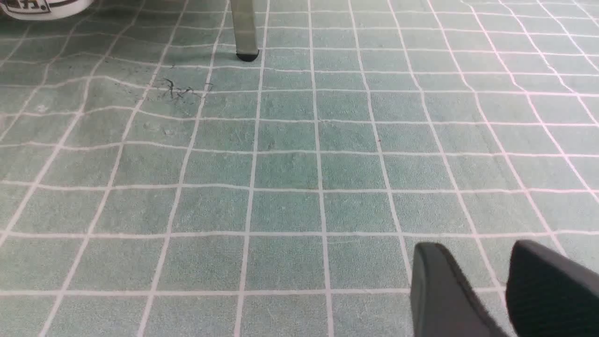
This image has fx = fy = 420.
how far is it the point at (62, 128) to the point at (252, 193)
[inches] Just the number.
6.6
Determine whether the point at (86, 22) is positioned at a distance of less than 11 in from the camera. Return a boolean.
false
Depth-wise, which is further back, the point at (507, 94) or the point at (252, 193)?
point at (507, 94)
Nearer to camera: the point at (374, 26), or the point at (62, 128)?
point at (62, 128)
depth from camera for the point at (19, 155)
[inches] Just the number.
12.2
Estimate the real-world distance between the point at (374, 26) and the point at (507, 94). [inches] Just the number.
6.5
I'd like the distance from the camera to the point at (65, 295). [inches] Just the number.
9.2
